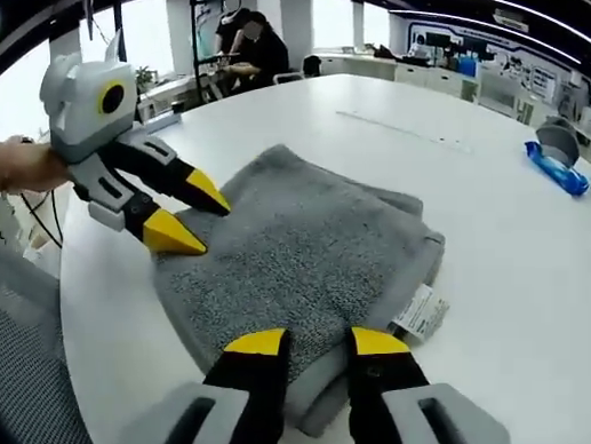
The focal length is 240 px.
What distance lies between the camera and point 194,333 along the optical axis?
0.128 meters

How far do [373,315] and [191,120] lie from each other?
2.049 ft

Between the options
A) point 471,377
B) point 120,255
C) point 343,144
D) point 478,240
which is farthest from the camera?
point 343,144

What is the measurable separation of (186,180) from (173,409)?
175mm

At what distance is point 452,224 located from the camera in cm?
20.0

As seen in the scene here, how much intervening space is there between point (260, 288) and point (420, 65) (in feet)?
9.822

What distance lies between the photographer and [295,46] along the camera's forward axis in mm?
3466

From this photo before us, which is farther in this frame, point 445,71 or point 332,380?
point 445,71

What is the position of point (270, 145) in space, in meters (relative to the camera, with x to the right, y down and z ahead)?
(-0.039, -0.117, 0.359)

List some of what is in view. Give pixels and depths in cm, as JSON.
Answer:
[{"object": "white care label", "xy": [421, 310], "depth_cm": 11.9}]

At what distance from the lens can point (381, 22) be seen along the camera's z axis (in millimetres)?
4349

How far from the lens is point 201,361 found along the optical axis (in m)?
0.121

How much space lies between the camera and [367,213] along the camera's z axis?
0.566ft

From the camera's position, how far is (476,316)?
0.128 m

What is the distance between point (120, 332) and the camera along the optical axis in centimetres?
14.0

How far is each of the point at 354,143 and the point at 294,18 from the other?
4423mm

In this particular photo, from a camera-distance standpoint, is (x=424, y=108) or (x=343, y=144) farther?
(x=424, y=108)

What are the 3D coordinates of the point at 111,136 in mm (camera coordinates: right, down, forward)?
(-155, -70, 149)
